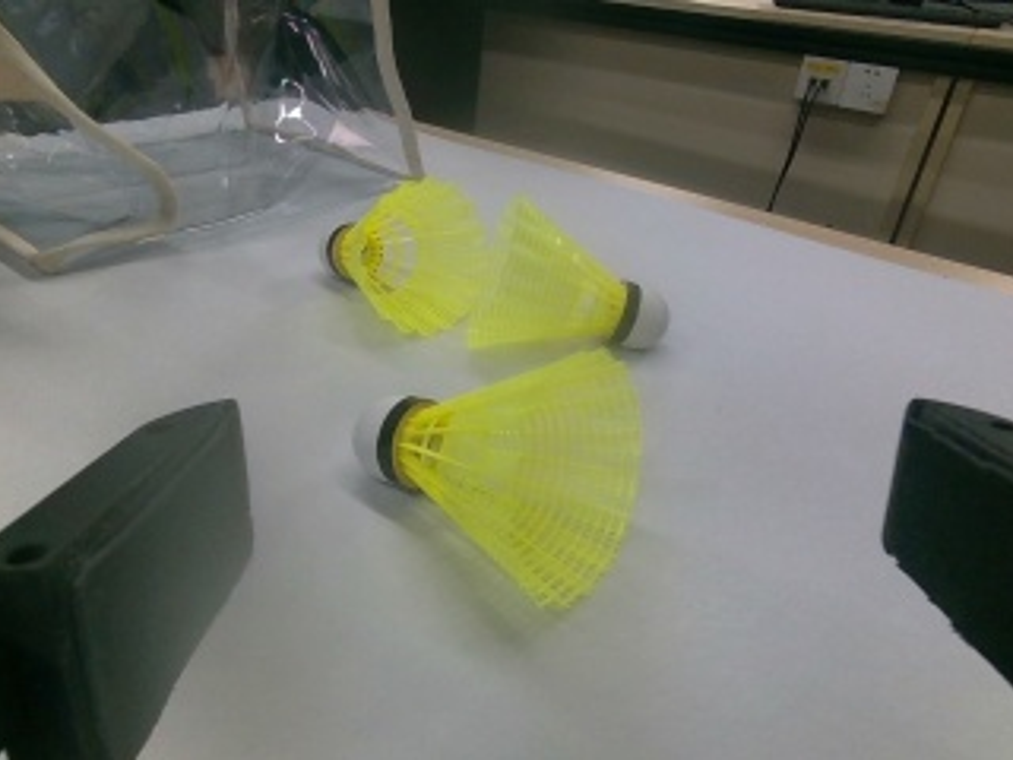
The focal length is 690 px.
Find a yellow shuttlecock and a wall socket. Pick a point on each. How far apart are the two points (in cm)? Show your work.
Yellow shuttlecock: at (549, 413), depth ≈ 18.8 cm
Wall socket: at (862, 83), depth ≈ 130.4 cm
Gap in the image plane ≈ 88.1 cm
Depth gap = 130.4 - 18.8 = 111.6 cm
Total distance = sqrt(gap in the image plane^2 + depth gap^2) = sqrt(88.1^2 + 111.6^2) = 142.2 cm
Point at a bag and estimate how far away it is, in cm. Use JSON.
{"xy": [112, 71], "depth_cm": 36.9}
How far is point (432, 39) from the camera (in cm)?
132.9
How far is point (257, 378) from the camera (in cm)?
25.7
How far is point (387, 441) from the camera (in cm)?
19.5
